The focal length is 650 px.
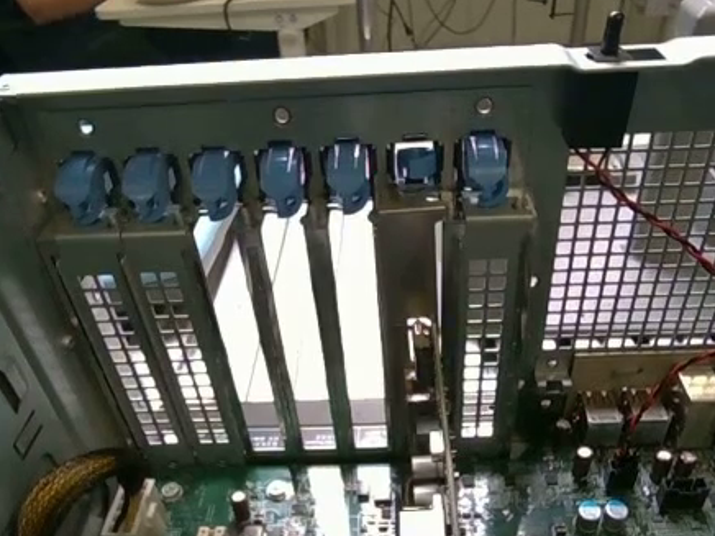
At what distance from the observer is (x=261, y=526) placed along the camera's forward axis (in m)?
0.230

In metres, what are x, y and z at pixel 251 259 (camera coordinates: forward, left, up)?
(0.201, 0.032, 0.002)

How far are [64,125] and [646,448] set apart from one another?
0.235 metres

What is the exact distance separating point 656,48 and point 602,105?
0.83 inches

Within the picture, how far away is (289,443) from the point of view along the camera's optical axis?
25.0cm

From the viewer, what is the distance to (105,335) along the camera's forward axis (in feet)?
0.718

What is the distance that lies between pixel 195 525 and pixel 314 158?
0.143 meters

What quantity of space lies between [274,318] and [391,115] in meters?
0.076

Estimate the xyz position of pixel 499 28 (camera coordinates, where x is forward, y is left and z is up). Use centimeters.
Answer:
(229.8, -49.5, 83.0)

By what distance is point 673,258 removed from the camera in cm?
22.1

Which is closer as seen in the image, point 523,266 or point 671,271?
point 523,266

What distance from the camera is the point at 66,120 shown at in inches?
7.54

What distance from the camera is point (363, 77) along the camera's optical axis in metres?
0.174

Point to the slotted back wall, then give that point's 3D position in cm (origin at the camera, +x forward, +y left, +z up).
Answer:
[296,331], at (33.6, 3.2, -3.4)

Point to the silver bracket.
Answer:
(423, 397)

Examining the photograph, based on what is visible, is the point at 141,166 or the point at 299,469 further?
the point at 299,469

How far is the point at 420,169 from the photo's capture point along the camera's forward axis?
19.5cm

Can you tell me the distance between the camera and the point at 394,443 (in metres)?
0.247

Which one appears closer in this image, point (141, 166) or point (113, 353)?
point (141, 166)
